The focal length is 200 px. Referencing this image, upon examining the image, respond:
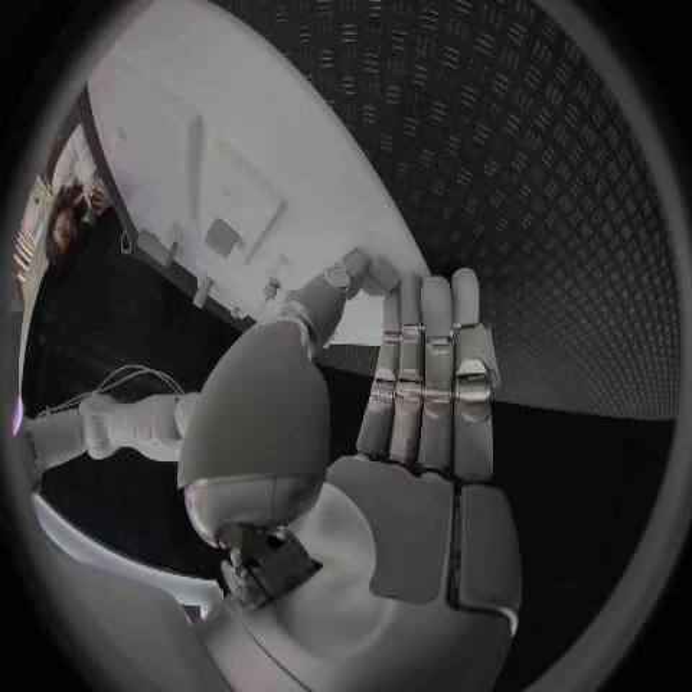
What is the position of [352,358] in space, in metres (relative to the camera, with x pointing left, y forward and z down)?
(-0.006, 0.346, 0.016)

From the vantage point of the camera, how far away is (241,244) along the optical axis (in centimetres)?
14.1

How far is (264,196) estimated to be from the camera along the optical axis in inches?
3.68

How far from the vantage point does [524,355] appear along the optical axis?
0.13 meters

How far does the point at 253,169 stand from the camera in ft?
0.28

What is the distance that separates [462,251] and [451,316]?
0.03 m

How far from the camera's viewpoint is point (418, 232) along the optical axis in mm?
95

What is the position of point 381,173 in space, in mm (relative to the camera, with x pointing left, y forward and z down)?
(-15, 77, -64)

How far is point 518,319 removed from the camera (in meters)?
0.11

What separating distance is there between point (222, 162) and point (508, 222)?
0.492 feet

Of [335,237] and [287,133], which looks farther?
[335,237]

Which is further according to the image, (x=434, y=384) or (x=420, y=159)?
(x=434, y=384)

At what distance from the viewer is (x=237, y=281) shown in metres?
0.22

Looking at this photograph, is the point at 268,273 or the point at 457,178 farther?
the point at 268,273

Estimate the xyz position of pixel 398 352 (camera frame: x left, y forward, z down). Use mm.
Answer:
(-32, 123, 3)

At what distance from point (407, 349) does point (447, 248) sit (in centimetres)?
5.3

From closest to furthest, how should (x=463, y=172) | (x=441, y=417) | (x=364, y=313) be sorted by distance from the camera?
(x=463, y=172), (x=441, y=417), (x=364, y=313)

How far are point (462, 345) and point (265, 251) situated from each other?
16.0 centimetres

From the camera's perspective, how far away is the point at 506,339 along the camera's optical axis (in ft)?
0.42

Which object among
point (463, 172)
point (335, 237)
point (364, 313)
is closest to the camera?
point (463, 172)

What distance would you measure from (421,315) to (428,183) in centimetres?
6.4

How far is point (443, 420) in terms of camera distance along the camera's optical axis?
0.292ft

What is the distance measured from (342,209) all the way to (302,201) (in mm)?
25
